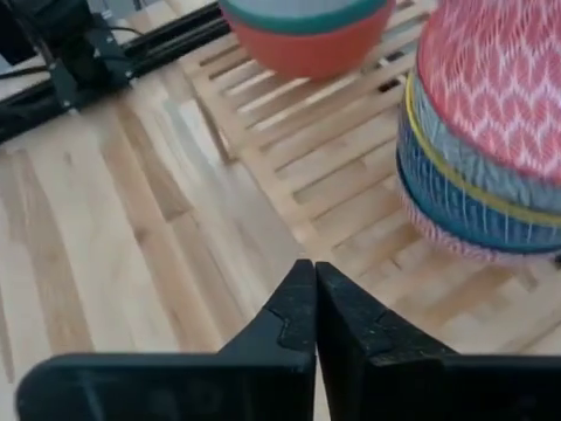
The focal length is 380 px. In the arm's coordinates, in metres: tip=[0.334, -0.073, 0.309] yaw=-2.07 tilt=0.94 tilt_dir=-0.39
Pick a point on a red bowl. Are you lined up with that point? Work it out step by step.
Red bowl: at (538, 81)
Going straight down, the gripper lands at: (339, 402)
Offset right in the picture ≈ 0.090 m
Offset up in the picture ≈ 0.081 m
Picture right, in the arm's axes = (cos(yaw), sin(yaw)) = (cos(-2.07), sin(-2.07)) = (-0.479, -0.878)
Picture up, in the arm's axes = (-sin(yaw), cos(yaw)) = (0.878, -0.479)
Move = offset right × picture right + offset up × picture up = 0.090 × (-0.479, -0.878) + 0.081 × (0.878, -0.479) = (0.028, -0.118) m
Goal = tip + move = (0.334, -0.073) + (0.028, -0.118) = (0.362, -0.191) m
Length of the move = √(0.028² + (-0.118)²) = 0.121 m
Lined up (within 0.02 m)? 0.121 ≥ 0.02, so no
